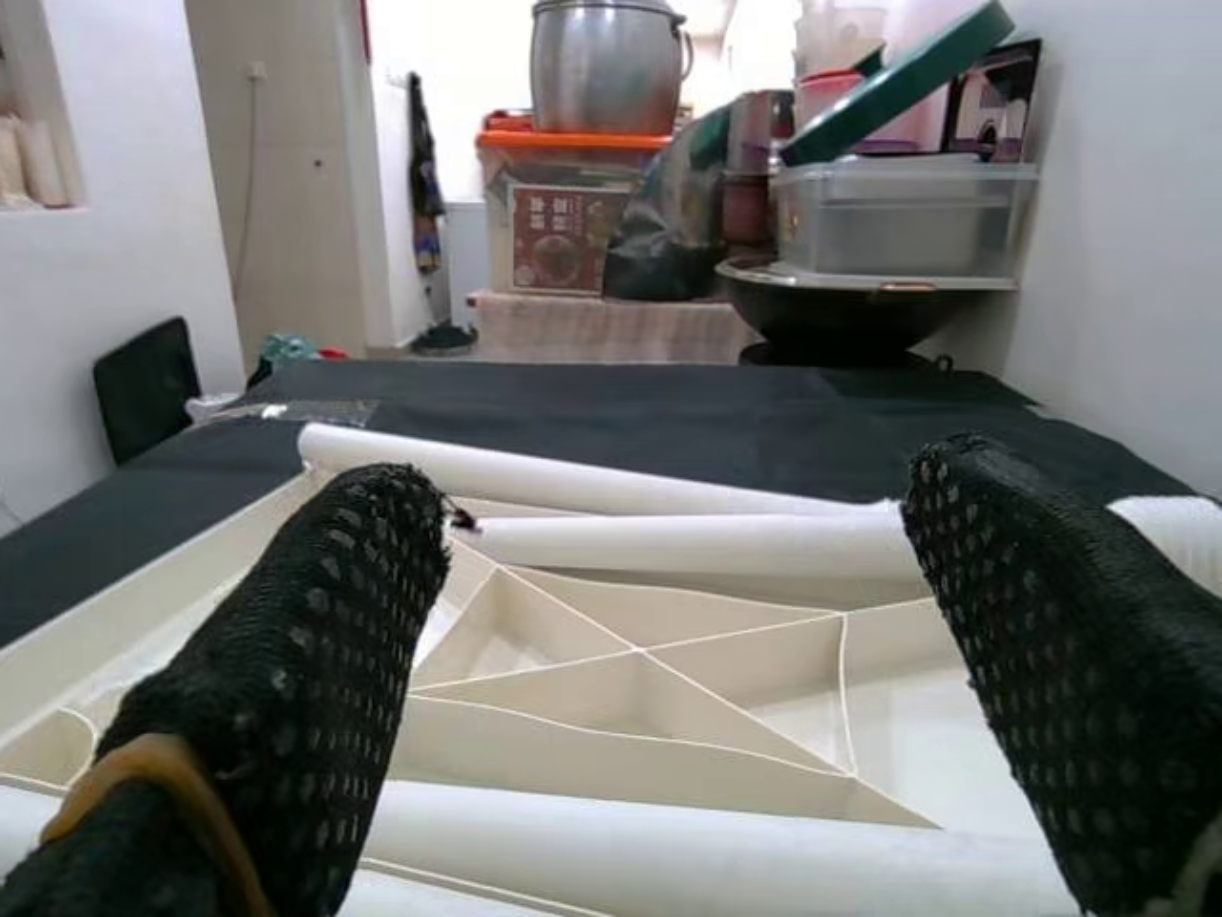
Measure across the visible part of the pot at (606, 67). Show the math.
Real size ≈ 28.5 cm
Edges: (531, 67), (690, 67)
Size in the image = 690 - 531 = 159 px
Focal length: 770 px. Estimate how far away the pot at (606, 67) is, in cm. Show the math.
Distance from the camera = focal length × real size / size in the image = 770 × 28.5 / 159 = 138.0 cm
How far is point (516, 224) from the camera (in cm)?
137.7
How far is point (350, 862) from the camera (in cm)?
7.2
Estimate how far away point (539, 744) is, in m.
0.248
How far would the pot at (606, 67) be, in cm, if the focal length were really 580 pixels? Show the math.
Distance from the camera = focal length × real size / size in the image = 580 × 28.5 / 159 = 104.0 cm
